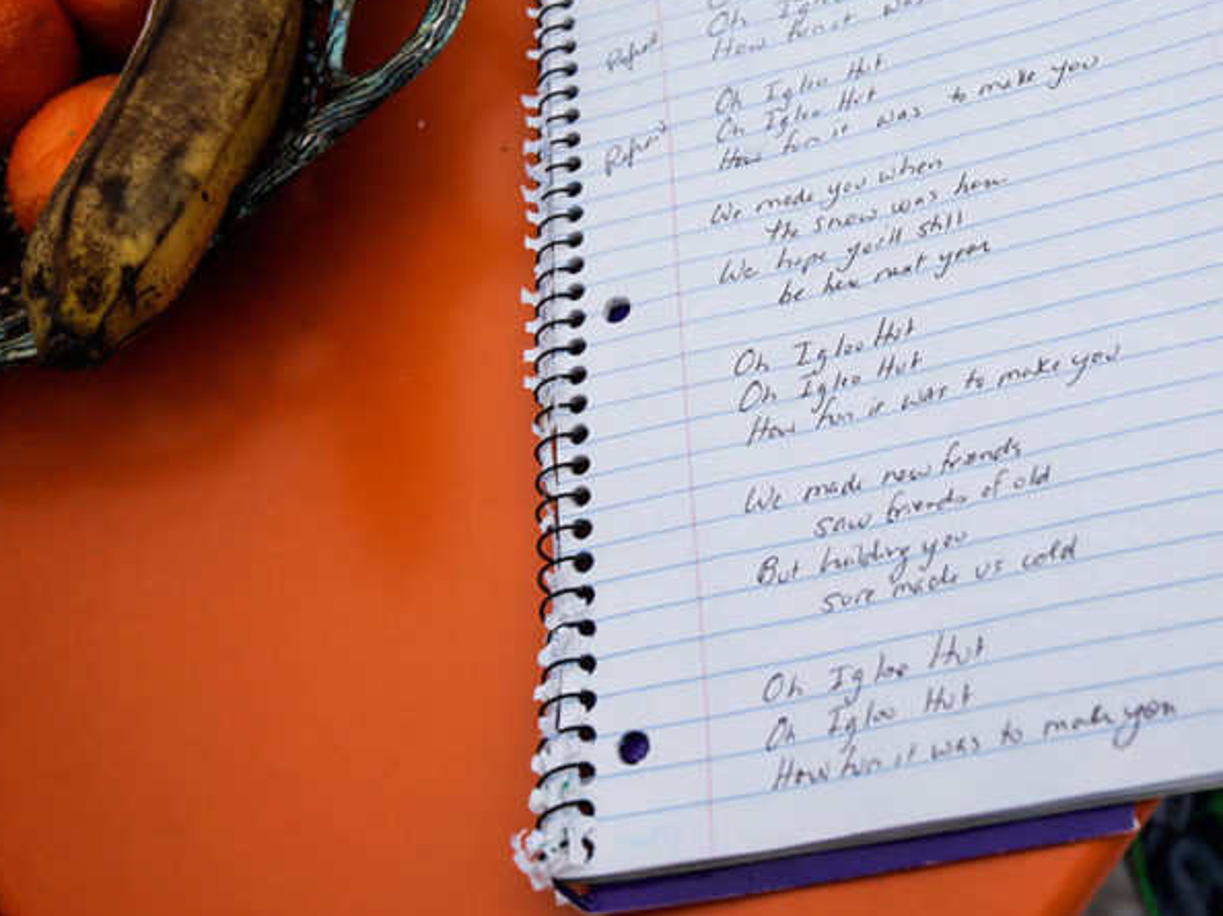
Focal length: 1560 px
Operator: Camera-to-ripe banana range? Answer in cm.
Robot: 37.1cm.
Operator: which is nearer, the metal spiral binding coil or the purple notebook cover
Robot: The purple notebook cover.
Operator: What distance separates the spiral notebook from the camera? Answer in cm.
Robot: 35.8cm.
